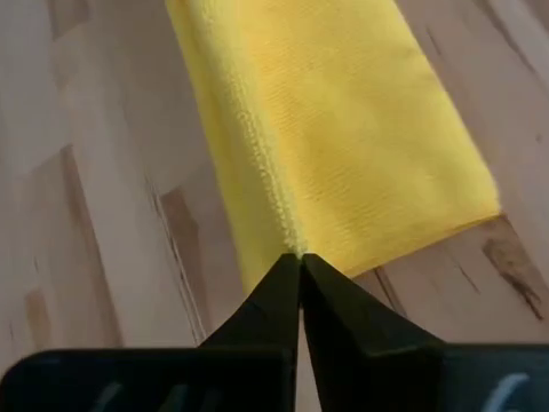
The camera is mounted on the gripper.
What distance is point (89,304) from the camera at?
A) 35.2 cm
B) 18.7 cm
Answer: B
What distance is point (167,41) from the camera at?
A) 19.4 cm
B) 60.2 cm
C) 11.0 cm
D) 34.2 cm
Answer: A
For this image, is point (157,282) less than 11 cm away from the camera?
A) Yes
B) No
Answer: B
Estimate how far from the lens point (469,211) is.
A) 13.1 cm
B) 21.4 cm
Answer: A
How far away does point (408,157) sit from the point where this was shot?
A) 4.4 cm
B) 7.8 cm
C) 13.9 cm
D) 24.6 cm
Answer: C
